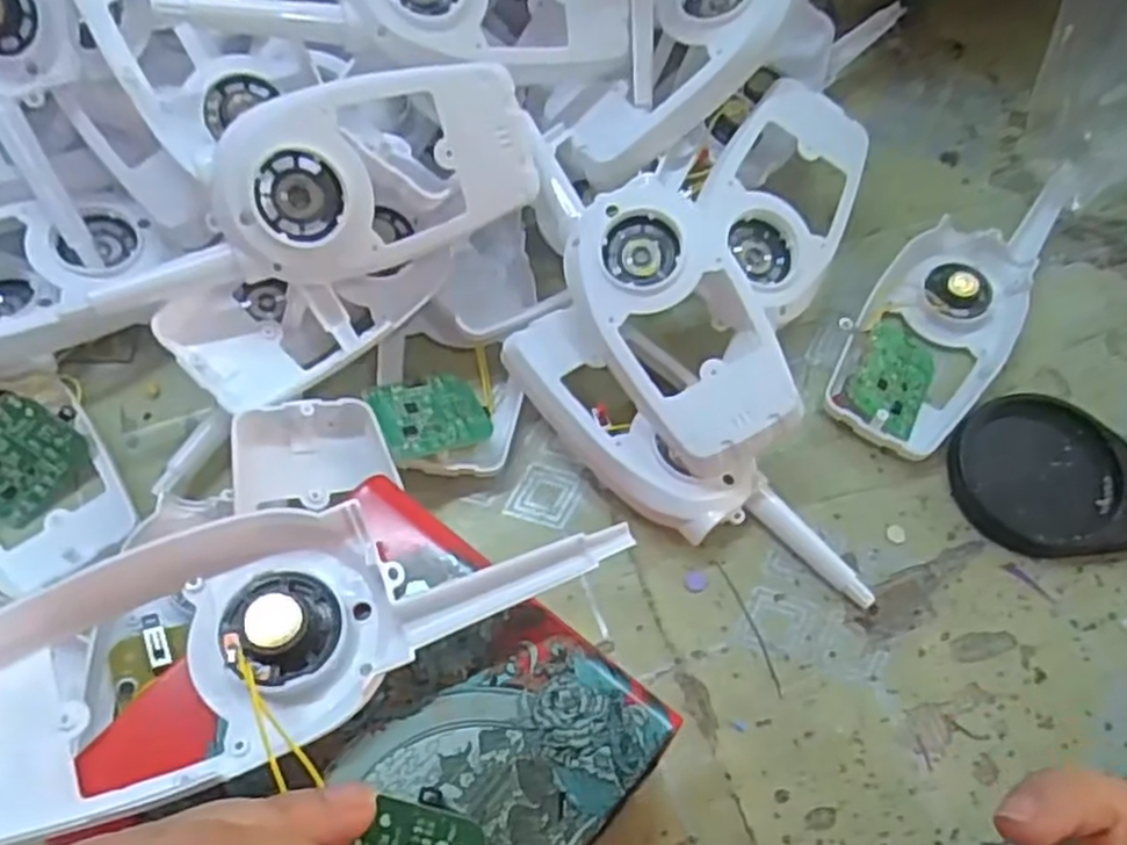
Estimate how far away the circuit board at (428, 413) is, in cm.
32.0
